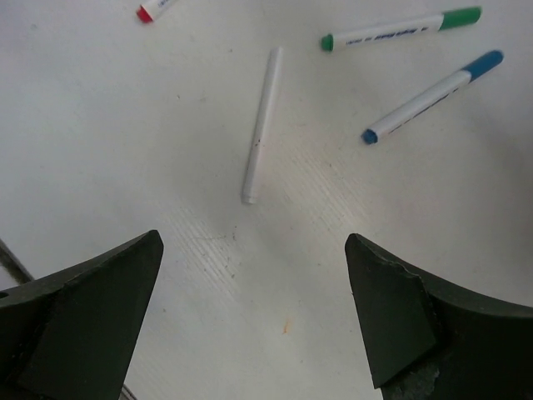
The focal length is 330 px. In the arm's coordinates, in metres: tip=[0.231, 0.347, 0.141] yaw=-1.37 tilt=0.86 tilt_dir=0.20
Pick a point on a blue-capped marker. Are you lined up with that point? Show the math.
Blue-capped marker: at (393, 121)
Going straight down, the gripper lands at: (258, 221)
Offset right in the picture ≈ 0.107 m
Offset up in the picture ≈ 0.082 m
Picture right, in the arm's axes = (cos(yaw), sin(yaw)) = (cos(-1.37), sin(-1.37)) = (0.199, -0.980)
Picture up, in the arm's axes = (-sin(yaw), cos(yaw)) = (0.980, 0.199)
Move = offset right × picture right + offset up × picture up = 0.107 × (0.199, -0.980) + 0.082 × (0.980, 0.199) = (0.102, -0.089) m
New position = tip + move = (0.231, 0.347) + (0.102, -0.089) = (0.333, 0.258) m
Length of the move = √(0.102² + (-0.089)²) = 0.135 m
Lined up (within 0.02 m)? 0.135 ≥ 0.02, so no
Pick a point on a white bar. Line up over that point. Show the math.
White bar: at (272, 77)
Going straight down, the gripper lands at: (258, 221)
Offset right in the picture ≈ 0.010 m
Offset up in the picture ≈ 0.115 m
Picture right, in the arm's axes = (cos(yaw), sin(yaw)) = (cos(-1.37), sin(-1.37)) = (0.199, -0.980)
Picture up, in the arm's axes = (-sin(yaw), cos(yaw)) = (0.980, 0.199)
Move = offset right × picture right + offset up × picture up = 0.010 × (0.199, -0.980) + 0.115 × (0.980, 0.199) = (0.115, 0.013) m
New position = tip + move = (0.231, 0.347) + (0.115, 0.013) = (0.346, 0.360) m
Length of the move = √(0.115² + 0.013²) = 0.116 m
Already lined up (within 0.02 m)? 0.116 ≥ 0.02, so no
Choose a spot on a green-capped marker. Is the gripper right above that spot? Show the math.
Green-capped marker: at (461, 17)
Going straight down, the gripper lands at: (258, 221)
Offset right in the picture ≈ 0.155 m
Offset up in the picture ≈ 0.161 m
Picture right, in the arm's axes = (cos(yaw), sin(yaw)) = (cos(-1.37), sin(-1.37)) = (0.199, -0.980)
Picture up, in the arm's axes = (-sin(yaw), cos(yaw)) = (0.980, 0.199)
Move = offset right × picture right + offset up × picture up = 0.155 × (0.199, -0.980) + 0.161 × (0.980, 0.199) = (0.189, -0.120) m
New position = tip + move = (0.231, 0.347) + (0.189, -0.120) = (0.420, 0.227) m
Length of the move = √(0.189² + (-0.120)²) = 0.224 m
Lined up (within 0.02 m)? 0.224 ≥ 0.02, so no
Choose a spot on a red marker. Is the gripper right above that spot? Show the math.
Red marker: at (154, 12)
Going straight down, the gripper lands at: (258, 221)
Offset right in the picture ≈ -0.081 m
Offset up in the picture ≈ 0.161 m
Picture right, in the arm's axes = (cos(yaw), sin(yaw)) = (cos(-1.37), sin(-1.37)) = (0.199, -0.980)
Picture up, in the arm's axes = (-sin(yaw), cos(yaw)) = (0.980, 0.199)
Move = offset right × picture right + offset up × picture up = -0.081 × (0.199, -0.980) + 0.161 × (0.980, 0.199) = (0.142, 0.111) m
New position = tip + move = (0.231, 0.347) + (0.142, 0.111) = (0.373, 0.458) m
Length of the move = √(0.142² + 0.111²) = 0.180 m
Lined up (within 0.02 m)? 0.180 ≥ 0.02, so no
